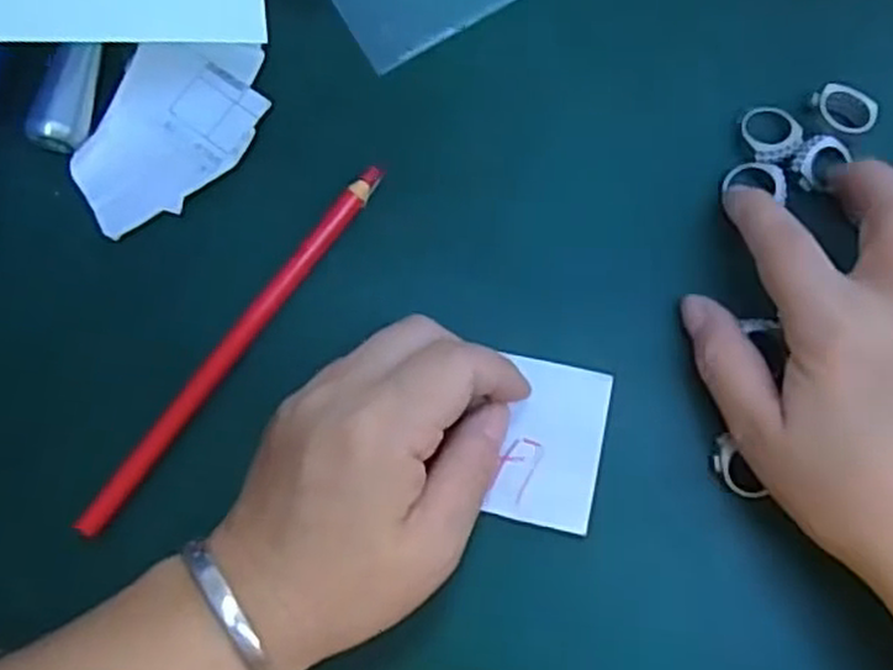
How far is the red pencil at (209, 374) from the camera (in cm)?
31.0
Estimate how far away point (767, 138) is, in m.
0.326
